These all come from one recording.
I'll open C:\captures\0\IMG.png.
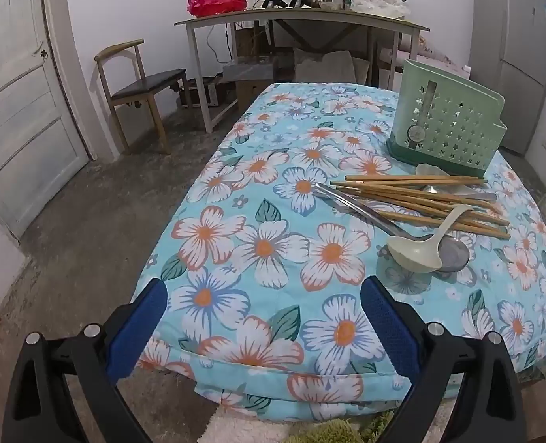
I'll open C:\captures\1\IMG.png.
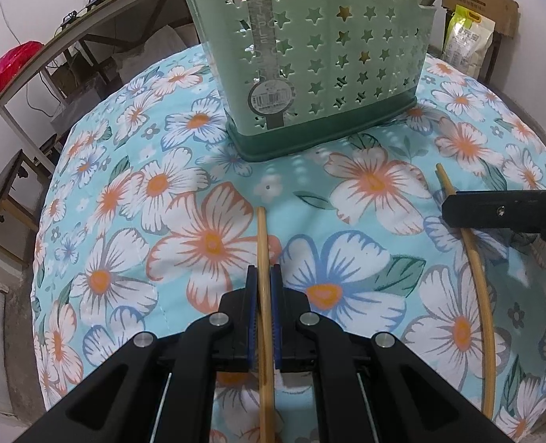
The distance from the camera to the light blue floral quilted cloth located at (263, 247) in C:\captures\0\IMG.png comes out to 21.7 centimetres.
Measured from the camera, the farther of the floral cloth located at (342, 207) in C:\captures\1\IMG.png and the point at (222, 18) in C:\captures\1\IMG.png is the floral cloth located at (342, 207) in C:\captures\1\IMG.png.
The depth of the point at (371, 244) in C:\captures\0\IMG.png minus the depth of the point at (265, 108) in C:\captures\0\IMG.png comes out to -22.0 centimetres.
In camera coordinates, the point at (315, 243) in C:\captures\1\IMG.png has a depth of 12.5 centimetres.
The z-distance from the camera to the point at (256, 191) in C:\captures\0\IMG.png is 26.2 centimetres.
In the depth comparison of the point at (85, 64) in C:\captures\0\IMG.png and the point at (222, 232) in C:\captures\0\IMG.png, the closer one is the point at (222, 232) in C:\captures\0\IMG.png.
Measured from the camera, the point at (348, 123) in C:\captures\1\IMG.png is 16.1 centimetres away.
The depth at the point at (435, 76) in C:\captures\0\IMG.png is 20.3 centimetres.
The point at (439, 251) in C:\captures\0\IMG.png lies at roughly 19.5 centimetres from the camera.
